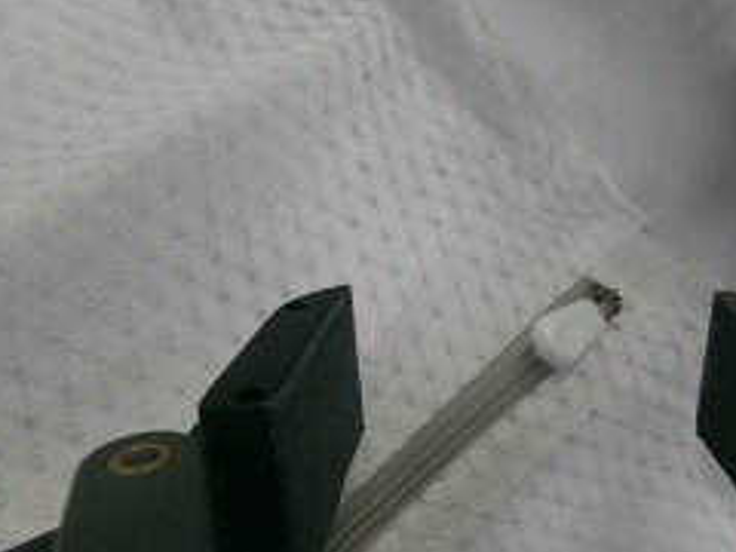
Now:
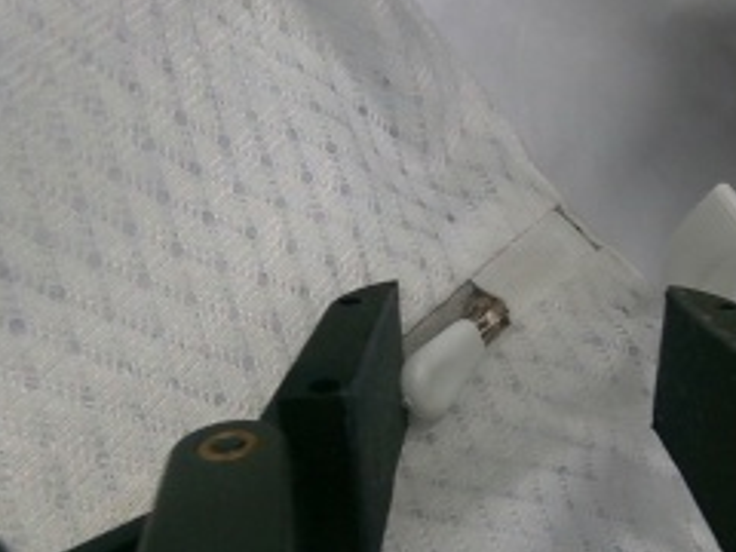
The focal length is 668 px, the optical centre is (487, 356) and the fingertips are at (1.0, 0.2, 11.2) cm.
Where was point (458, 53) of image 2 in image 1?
[563, 108]
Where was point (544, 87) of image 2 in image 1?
[631, 132]
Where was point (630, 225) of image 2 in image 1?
[706, 242]
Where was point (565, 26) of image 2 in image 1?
[647, 82]
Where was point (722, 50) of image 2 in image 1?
out of view
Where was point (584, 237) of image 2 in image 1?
[668, 254]
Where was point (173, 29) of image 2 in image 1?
[359, 102]
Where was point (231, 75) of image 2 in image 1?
[397, 133]
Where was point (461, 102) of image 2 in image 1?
[566, 147]
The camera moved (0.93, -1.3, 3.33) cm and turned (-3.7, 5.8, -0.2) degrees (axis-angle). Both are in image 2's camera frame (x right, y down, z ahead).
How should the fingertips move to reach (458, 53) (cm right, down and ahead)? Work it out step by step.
Same point in image 1: (563, 108)
Lens distortion: small
Corrected for the turn = (563, 108) rotated by (3.7, -5.8, 0.2) degrees = (497, 60)
Shift in x = 497 - 458 = 39 px
Pixels from centre = 497 - 487 = 10 px
Depth = (focal length · move right - pixels from centre · move ahead) / shift = (668 · 0.93 - 10 · 3.33) / 39 = (621.24 - 33.3) / 39 = 587.94 / 39 = 15.1 cm
Right of the camera = (x - centre x) · depth / focal length = (458 - 487) · 15.1 / 668 = -0.7 cm
Down from the camera = (y - centre y) · depth / focal length = (53 - 356) · 15.1 / 668 = -6.8 cm
From the fingertips = (right, down, depth) - fingertips = (-0.7, -6.8, 15.1) - (1.0, 0.2, 11.2) = (-1.7, -7.0, 3.9) cm
Between the fingers? no
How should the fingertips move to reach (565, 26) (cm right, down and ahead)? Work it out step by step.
Same point in image 1: (647, 82)
Lens distortion: small
Corrected for the turn = (647, 82) rotated by (3.7, -5.8, 0.2) degrees = (582, 36)
Shift in x = 582 - 565 = 17 px
Pixels from centre = 582 - 487 = 95 px
Depth = (focal length · move right - pixels from centre · move ahead) / shift = (668 · 0.93 - 95 · 3.33) / 17 = (621.24 - 316.35) / 17 = 304.89 / 17 = 17.9 cm
Right of the camera = (x - centre x) · depth / focal length = (565 - 487) · 17.9 / 668 = 2.1 cm
Down from the camera = (y - centre y) · depth / focal length = (26 - 356) · 17.9 / 668 = -8.8 cm
From the fingertips = (right, down, depth) - fingertips = (2.1, -8.8, 17.9) - (1.0, 0.2, 11.2) = (1.1, -9.0, 6.7) cm
Between the fingers? no
